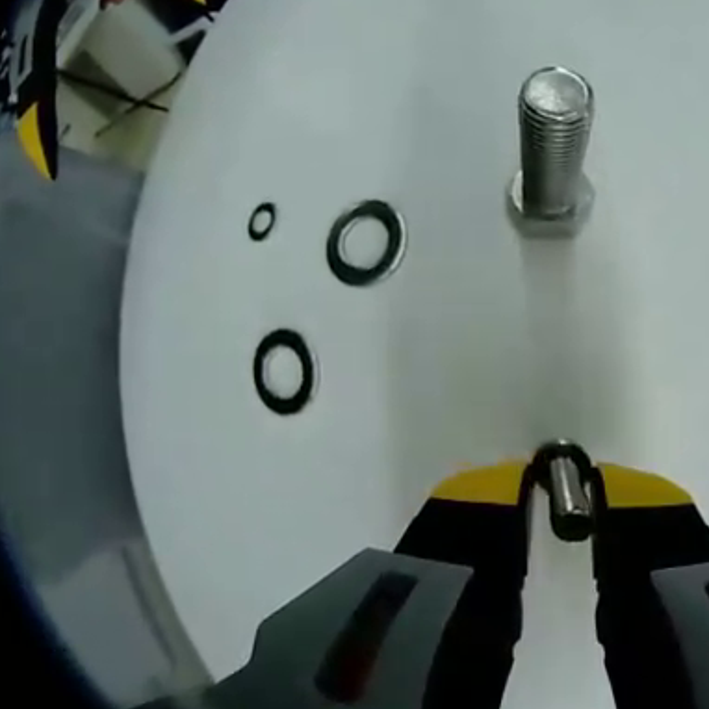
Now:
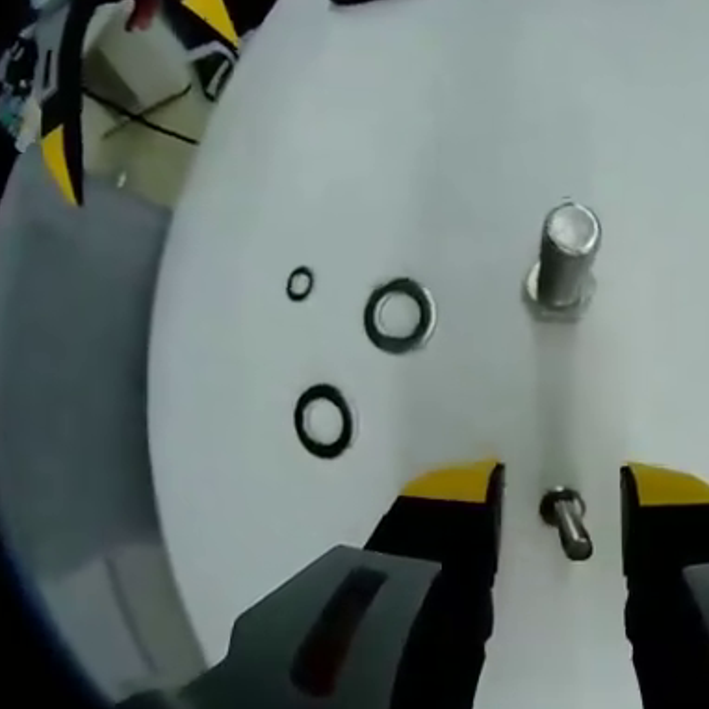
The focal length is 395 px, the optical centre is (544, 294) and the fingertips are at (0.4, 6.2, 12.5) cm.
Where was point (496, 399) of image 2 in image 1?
[479, 334]
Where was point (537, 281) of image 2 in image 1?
[522, 188]
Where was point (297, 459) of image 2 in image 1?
[259, 419]
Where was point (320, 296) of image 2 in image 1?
[282, 232]
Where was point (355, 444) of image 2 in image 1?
[317, 396]
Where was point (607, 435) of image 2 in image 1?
[615, 374]
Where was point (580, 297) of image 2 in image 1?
[574, 205]
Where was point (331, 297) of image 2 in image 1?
[293, 232]
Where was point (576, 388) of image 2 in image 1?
[575, 317]
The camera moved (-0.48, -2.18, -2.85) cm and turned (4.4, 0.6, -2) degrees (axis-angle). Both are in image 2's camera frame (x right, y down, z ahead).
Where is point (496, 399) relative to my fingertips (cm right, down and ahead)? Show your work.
Same point in image 1: (479, 334)
Lens distortion: too large to triangulate
Depth by eye ≈ 16.6 cm
Right of the camera ≈ -2.1 cm
Down from the camera ≈ 4.6 cm
From the fingertips = (right, down, depth) - fingertips = (-2.1, 4.6, 16.6) - (0.4, 6.2, 12.5) = (-2.5, -1.6, 4.1) cm
Between the fingers? no
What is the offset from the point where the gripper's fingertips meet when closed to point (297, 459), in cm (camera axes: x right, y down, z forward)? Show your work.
Same point in image 1: (259, 419)
Lens distortion: too large to triangulate
Depth by eye ≈ 15.2 cm
Right of the camera ≈ -12.0 cm
Down from the camera ≈ 8.0 cm
From the fingertips = (right, down, depth) - fingertips = (-12.0, 8.0, 15.2) - (0.4, 6.2, 12.5) = (-12.4, 1.8, 2.7) cm
Between the fingers? no
